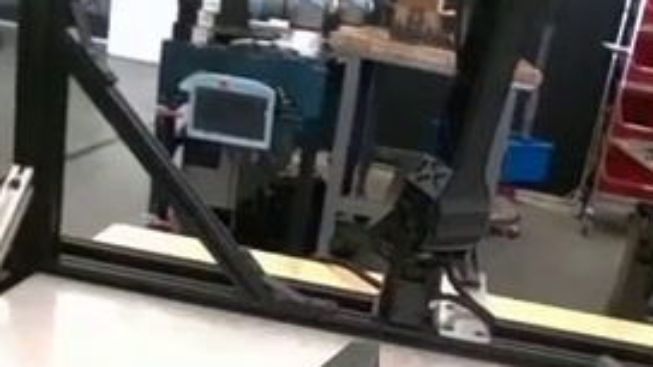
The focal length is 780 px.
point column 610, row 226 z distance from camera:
3.8 m
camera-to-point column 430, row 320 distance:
0.7 m
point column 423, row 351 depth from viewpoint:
0.7 m
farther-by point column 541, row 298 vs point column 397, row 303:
2.2 m
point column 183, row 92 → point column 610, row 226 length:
2.3 m
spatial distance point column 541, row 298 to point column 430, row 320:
2.3 m
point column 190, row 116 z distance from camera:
2.6 m
